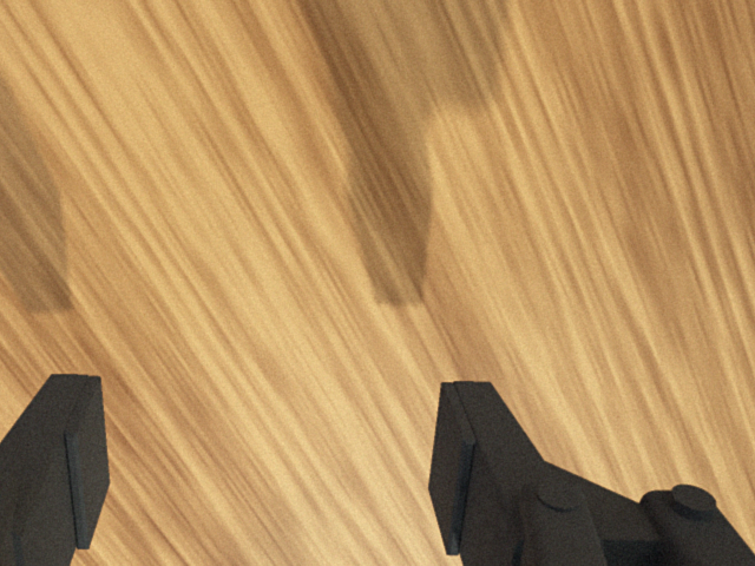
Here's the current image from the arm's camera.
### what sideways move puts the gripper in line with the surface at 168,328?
left 1.8 cm

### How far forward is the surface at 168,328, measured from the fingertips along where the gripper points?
approx. 1.8 cm

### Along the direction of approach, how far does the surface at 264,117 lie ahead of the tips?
approx. 1.8 cm

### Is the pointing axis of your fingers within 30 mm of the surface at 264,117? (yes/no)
no

